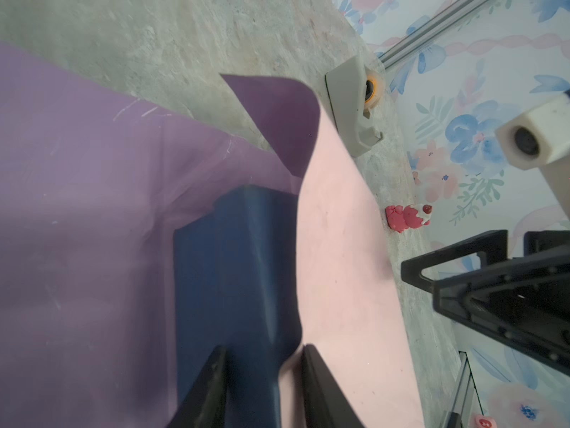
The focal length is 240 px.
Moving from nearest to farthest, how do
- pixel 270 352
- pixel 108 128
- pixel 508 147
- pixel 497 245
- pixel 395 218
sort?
pixel 270 352
pixel 108 128
pixel 508 147
pixel 497 245
pixel 395 218

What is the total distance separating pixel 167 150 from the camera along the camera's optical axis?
147 millimetres

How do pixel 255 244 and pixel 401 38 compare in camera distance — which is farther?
pixel 401 38

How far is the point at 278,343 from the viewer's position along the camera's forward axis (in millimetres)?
81

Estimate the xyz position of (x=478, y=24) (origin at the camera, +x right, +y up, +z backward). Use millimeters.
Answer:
(445, 412, -600)

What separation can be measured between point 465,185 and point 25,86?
0.747 meters

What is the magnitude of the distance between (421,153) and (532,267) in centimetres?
61.5

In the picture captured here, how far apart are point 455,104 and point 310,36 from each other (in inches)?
18.29

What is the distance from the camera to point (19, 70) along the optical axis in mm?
102

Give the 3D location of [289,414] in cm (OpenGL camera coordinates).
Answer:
(0.1, -6.1, -7.8)

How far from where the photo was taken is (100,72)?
129 millimetres

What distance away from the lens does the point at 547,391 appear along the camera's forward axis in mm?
518

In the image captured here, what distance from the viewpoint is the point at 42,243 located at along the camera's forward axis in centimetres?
9.5

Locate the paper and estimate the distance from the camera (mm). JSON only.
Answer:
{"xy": [338, 259], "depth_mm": 125}

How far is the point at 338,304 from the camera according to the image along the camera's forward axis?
119mm

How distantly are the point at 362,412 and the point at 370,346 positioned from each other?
1.17 inches

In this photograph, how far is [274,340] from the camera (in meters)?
0.080

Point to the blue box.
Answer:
(226,278)

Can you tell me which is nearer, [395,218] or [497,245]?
[497,245]
